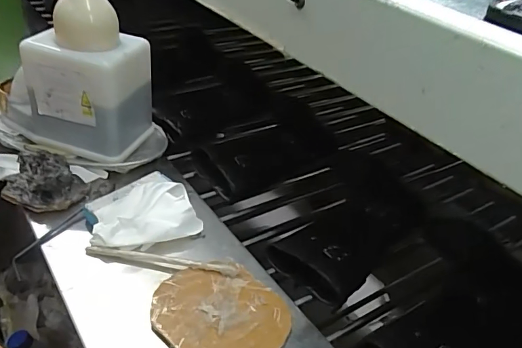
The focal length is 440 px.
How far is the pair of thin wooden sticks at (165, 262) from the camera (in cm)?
56.3
